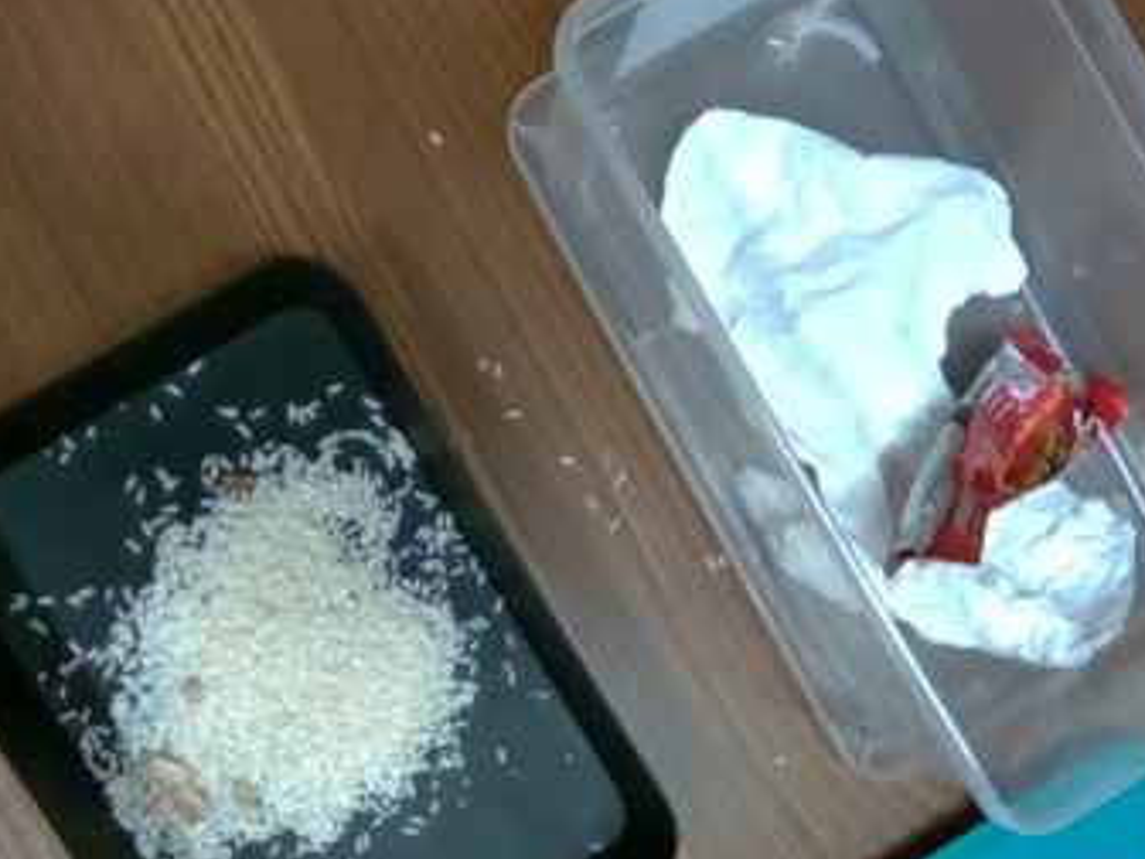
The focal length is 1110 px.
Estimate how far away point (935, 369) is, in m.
0.445
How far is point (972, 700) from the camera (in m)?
0.470
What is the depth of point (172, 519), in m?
0.419
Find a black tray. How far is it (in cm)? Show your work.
Position in the image: (8, 509)
Edge pixels: (56, 828), (506, 538)
Span in the image = √((506 − 56)² + (828 − 538)²) = 535 px
Physical span ≈ 20.0 cm
Depth = focal length × physical span ÷ span in the image = 1110 × 20.0 ÷ 535 = 41.5 cm
